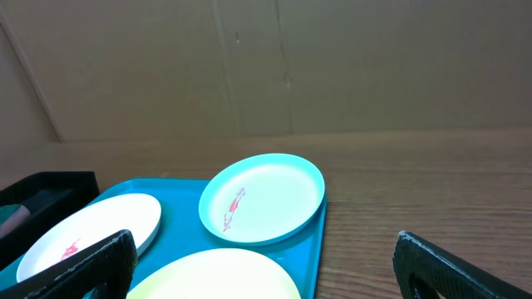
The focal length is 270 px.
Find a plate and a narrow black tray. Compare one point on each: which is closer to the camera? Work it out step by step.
Plate: pixel (261, 198), depth ≈ 41.2 cm
Narrow black tray: pixel (56, 187), depth ≈ 58.2 cm
Compare the depths: 41.2 < 58.2
Answer: plate
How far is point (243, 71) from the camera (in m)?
0.625
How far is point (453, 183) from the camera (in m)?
0.387
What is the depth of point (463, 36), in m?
0.475
